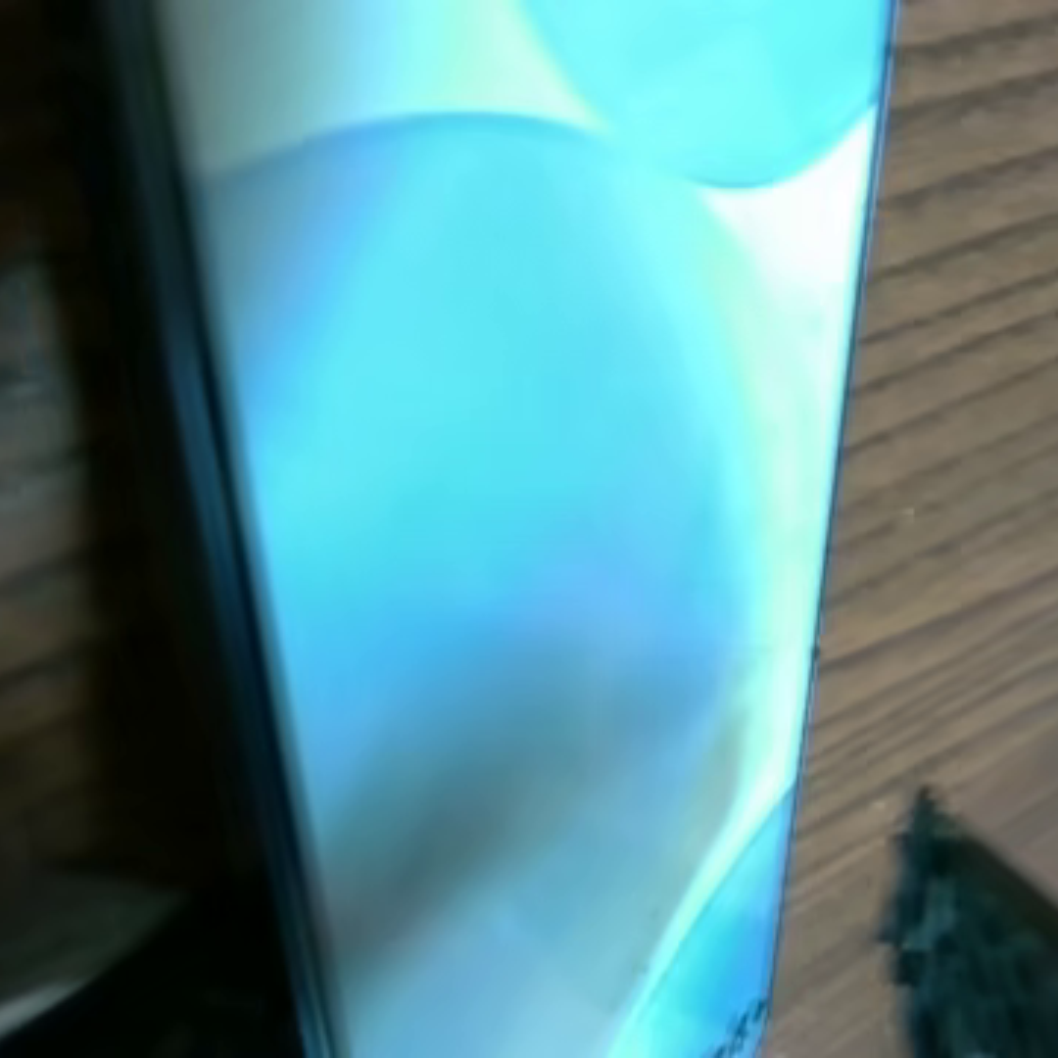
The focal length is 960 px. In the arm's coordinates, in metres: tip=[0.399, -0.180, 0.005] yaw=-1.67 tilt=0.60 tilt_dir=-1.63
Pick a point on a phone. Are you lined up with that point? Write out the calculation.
Phone: pixel (498, 216)
Spot straight below the gripper: (542, 830)
Offset right in the image: about -0.003 m
Offset up in the image: about 0.062 m
Image right, in the arm's axes = (cos(yaw), sin(yaw)) = (cos(-1.67), sin(-1.67)) = (-0.099, -0.995)
Image up, in the arm's axes = (-sin(yaw), cos(yaw)) = (0.995, -0.099)
Move = offset right * image right + offset up * image up = -0.003 * (-0.099, -0.995) + 0.062 * (0.995, -0.099) = (0.062, -0.003) m
Goal = tip + move = (0.399, -0.180) + (0.062, -0.003) = (0.461, -0.183) m
Distance to move = sqrt(0.062^2 + (-0.003)^2) = 0.062 m
Lined up (within 0.02 m)? 0.062 >= 0.02, so no
